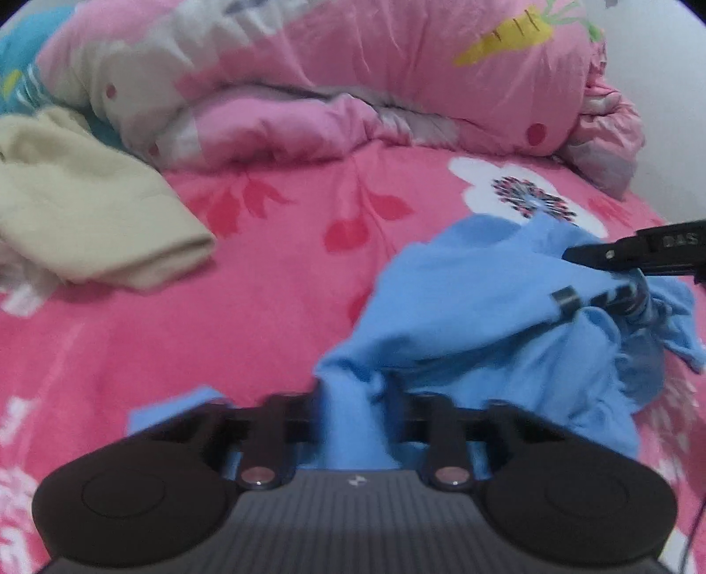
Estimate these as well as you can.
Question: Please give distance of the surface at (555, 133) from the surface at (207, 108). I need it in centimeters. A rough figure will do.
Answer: 55 cm

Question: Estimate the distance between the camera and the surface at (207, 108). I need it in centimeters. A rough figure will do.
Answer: 31 cm

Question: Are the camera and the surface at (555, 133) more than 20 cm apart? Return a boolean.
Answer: True

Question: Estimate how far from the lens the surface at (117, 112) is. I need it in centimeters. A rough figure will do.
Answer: 26 cm

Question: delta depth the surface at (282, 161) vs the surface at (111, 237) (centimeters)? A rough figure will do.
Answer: 16 cm

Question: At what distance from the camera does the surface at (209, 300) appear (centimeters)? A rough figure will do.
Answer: 21 cm

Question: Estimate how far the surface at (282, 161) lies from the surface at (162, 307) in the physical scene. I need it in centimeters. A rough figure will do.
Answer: 24 cm

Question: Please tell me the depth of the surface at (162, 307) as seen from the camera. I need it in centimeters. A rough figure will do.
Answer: 20 cm

